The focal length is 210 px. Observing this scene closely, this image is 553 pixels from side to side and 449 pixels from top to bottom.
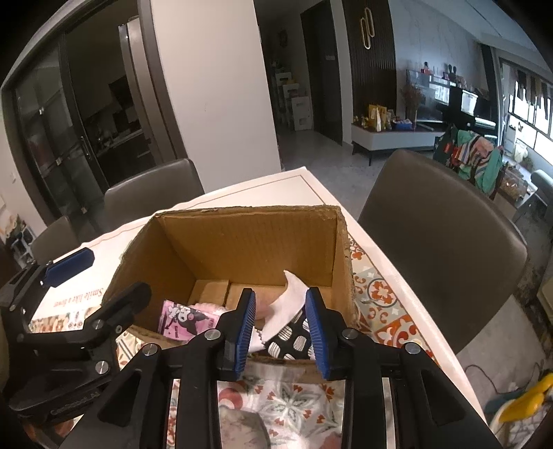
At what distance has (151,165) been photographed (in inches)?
109.49

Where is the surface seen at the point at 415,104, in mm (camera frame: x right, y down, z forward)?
(1638, -1609, 1795)

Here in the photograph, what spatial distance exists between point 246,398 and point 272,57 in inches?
169.45

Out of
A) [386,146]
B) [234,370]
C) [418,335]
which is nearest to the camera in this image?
[234,370]

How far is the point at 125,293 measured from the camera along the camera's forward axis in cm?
9.8

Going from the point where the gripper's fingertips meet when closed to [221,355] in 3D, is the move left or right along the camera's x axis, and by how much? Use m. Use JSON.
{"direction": "left", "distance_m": 0.023}

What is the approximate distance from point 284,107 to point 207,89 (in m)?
2.558

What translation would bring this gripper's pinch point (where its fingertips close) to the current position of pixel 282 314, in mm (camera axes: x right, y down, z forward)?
(3, 52, 105)

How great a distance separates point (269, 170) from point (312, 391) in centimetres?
141.7

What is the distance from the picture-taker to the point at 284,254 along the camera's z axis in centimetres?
25.8

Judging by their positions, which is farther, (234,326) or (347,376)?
(234,326)

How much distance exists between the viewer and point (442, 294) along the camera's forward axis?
0.277 m

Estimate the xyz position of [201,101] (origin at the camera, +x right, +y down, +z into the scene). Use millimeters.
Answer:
(-460, -807, 1012)

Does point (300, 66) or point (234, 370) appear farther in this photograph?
point (300, 66)

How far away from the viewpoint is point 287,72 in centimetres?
294.2

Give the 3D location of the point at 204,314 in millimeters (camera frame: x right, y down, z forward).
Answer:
(-81, 83, 212)

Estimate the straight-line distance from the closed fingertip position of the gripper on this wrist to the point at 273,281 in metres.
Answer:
0.178

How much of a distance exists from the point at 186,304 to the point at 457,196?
18.98 inches

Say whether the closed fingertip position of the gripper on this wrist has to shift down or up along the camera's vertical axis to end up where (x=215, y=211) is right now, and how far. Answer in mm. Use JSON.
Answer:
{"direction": "up", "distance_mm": 66}

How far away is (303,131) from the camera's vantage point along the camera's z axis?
3.209 meters

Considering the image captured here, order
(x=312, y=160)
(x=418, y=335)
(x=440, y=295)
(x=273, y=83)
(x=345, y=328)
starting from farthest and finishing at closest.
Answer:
1. (x=273, y=83)
2. (x=312, y=160)
3. (x=440, y=295)
4. (x=418, y=335)
5. (x=345, y=328)

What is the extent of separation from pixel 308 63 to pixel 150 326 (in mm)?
3606

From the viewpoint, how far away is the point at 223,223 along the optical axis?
0.236 metres

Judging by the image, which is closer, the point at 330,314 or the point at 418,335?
the point at 330,314

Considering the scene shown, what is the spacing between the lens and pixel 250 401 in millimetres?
204

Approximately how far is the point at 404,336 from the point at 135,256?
0.360 meters

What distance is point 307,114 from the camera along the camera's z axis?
10.067 ft
